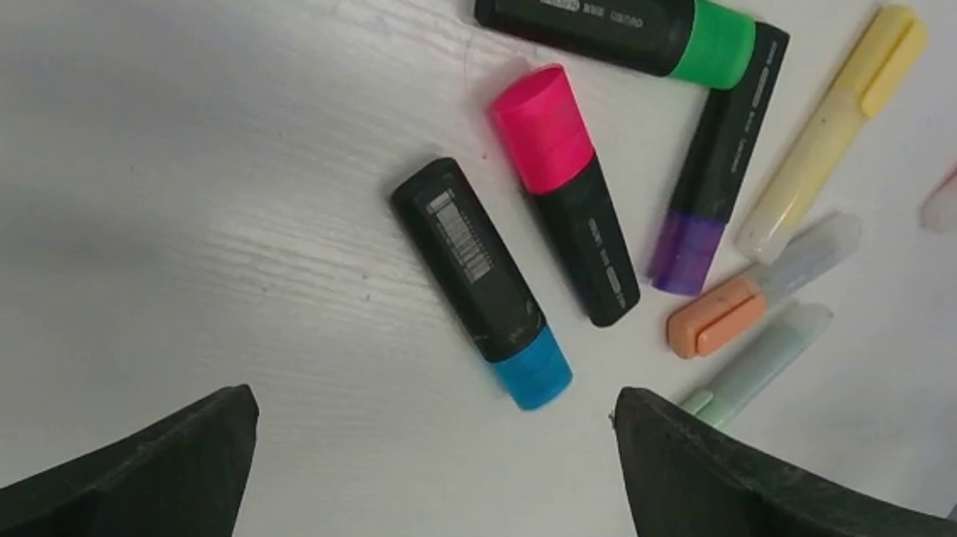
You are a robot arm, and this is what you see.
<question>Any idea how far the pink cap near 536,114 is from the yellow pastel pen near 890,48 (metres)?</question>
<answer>0.179 metres.</answer>
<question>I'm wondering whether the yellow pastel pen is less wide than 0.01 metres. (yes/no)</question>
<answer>No.</answer>
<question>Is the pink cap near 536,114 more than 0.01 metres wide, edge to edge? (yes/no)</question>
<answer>Yes.</answer>
